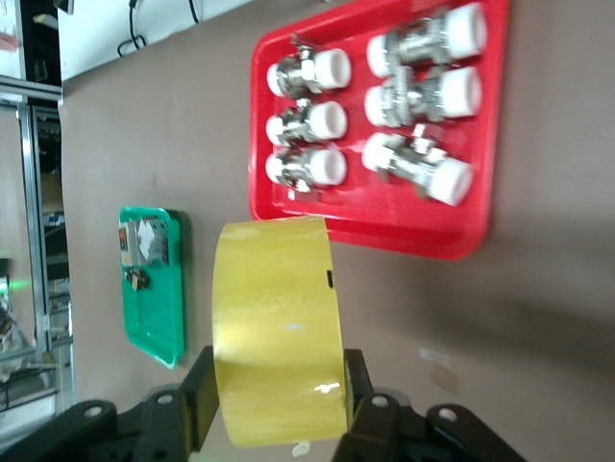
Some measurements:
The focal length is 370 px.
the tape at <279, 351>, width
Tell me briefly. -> 1.9 inches
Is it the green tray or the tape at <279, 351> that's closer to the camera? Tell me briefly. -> Pretty sure it's the tape.
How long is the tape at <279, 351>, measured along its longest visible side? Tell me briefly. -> I'd say 3.5 inches.
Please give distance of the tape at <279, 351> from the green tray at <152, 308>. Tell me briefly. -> Around 31.9 inches, point to point.
